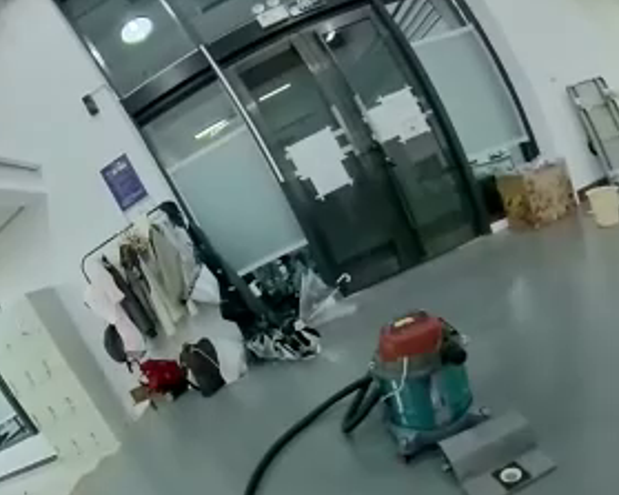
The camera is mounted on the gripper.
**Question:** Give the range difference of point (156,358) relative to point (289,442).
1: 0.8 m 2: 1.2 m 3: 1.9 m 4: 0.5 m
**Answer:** 2

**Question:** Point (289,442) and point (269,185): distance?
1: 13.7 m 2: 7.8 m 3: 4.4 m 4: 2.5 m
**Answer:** 4

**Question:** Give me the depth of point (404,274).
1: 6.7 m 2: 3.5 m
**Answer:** 2

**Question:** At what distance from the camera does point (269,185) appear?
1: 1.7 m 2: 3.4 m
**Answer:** 2

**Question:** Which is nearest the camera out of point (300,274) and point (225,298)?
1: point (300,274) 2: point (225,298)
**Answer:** 2

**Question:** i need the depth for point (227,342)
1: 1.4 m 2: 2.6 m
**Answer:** 2

